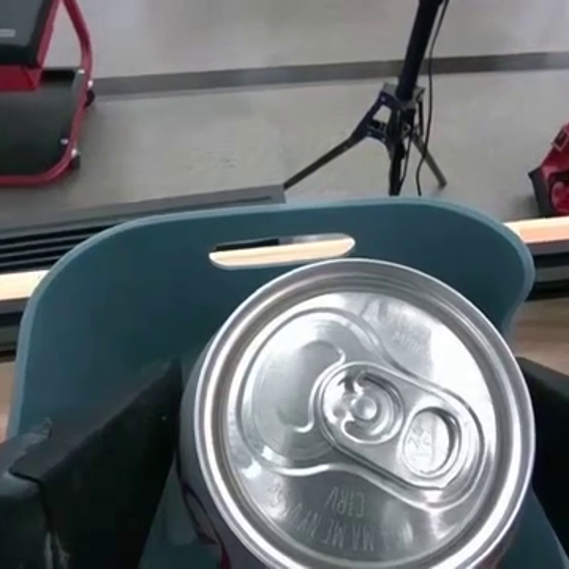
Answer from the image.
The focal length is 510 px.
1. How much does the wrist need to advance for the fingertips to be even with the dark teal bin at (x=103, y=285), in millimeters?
Roughly 45 mm.
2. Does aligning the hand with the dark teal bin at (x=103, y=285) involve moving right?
No.
